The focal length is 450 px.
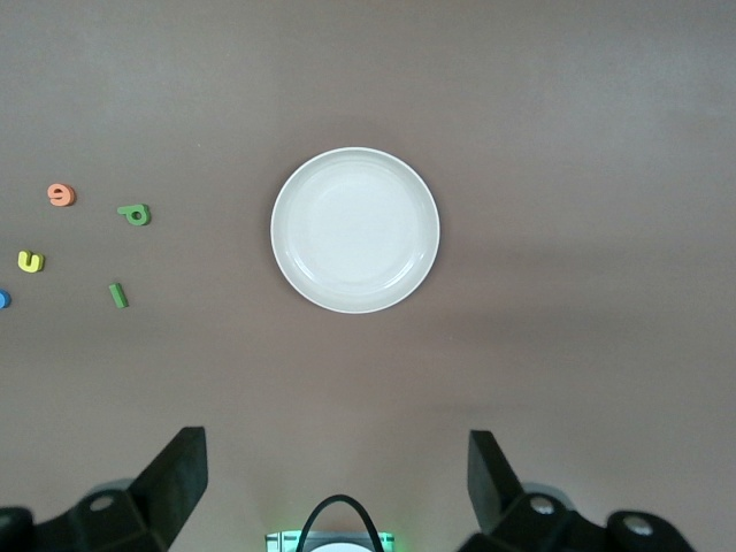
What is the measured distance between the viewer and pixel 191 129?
20.04 inches

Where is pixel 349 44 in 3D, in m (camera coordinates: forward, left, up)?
(0.491, 0.024, 0.259)

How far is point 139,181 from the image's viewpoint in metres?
0.52

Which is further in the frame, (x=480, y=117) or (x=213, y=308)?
(x=213, y=308)

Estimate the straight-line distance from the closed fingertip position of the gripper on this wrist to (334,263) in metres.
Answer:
0.40

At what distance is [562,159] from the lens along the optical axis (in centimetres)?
53.4

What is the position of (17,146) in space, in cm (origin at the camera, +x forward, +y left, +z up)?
(50.7, 40.6, 15.1)

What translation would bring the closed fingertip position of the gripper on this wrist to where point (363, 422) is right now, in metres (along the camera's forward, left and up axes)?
(0.461, -0.001, -0.144)

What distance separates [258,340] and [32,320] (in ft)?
0.95

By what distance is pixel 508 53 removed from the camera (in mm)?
499

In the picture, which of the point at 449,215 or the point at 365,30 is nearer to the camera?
the point at 365,30

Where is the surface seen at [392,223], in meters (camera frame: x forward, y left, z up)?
(0.543, -0.027, 0.066)

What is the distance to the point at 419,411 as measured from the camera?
622 millimetres

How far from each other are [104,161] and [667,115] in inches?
26.26

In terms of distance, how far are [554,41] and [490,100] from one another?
0.307ft

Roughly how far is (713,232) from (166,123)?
68.8cm

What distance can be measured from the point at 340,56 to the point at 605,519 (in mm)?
761

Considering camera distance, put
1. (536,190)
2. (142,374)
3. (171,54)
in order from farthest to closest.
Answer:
(142,374) → (536,190) → (171,54)

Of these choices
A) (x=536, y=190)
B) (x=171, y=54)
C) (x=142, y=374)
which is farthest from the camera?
(x=142, y=374)

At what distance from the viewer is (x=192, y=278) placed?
55.8 centimetres

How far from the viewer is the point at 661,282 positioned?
58.2cm

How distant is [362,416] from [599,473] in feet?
1.22

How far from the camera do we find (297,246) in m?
0.54

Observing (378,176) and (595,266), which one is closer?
(378,176)

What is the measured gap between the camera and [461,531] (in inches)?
26.99

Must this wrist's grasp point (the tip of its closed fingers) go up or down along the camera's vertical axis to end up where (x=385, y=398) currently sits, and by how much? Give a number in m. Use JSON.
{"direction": "down", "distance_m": 0.107}

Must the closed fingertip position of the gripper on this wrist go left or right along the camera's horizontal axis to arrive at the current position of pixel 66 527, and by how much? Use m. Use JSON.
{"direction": "left", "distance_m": 0.058}
